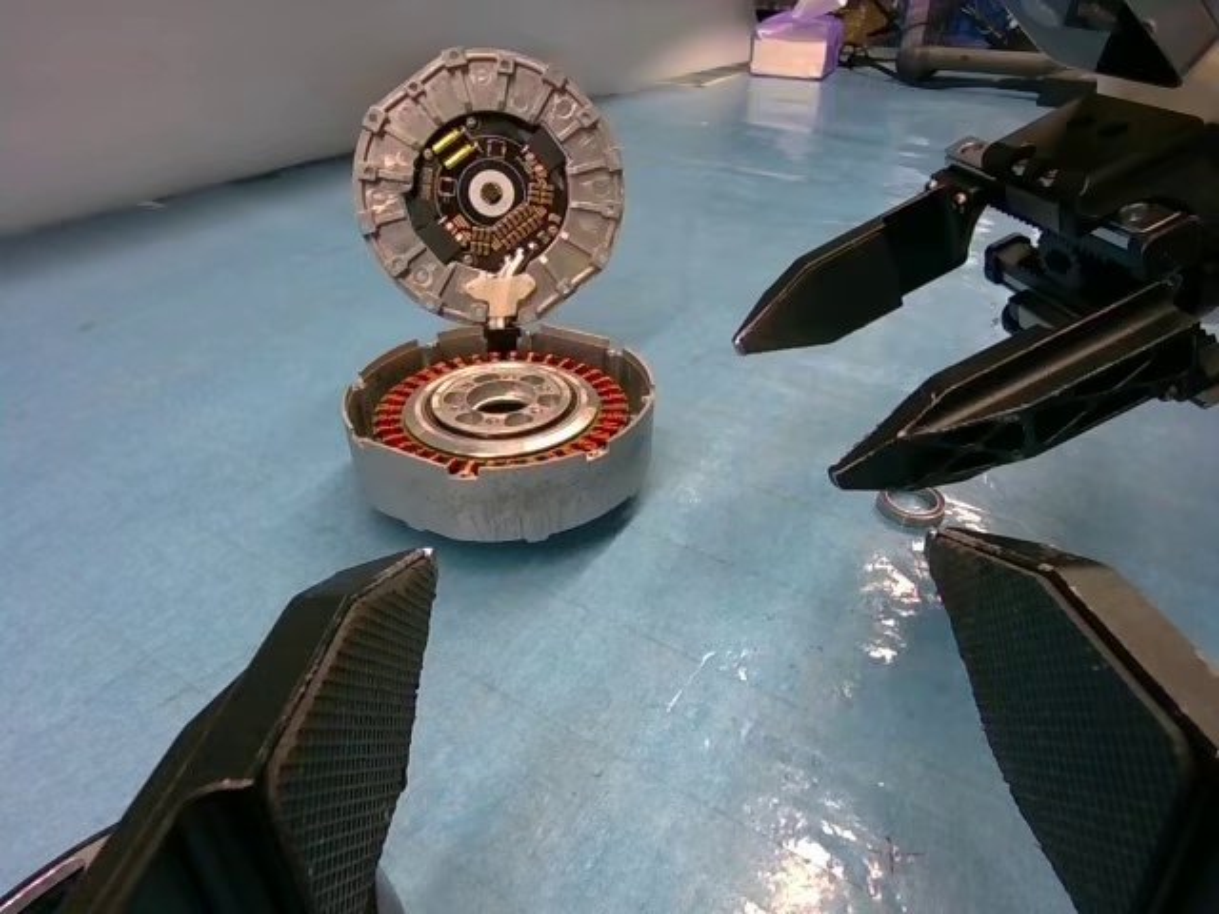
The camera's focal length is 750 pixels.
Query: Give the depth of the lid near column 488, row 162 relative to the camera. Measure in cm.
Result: 23.8 cm
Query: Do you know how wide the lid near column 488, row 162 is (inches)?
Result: 3.4 in
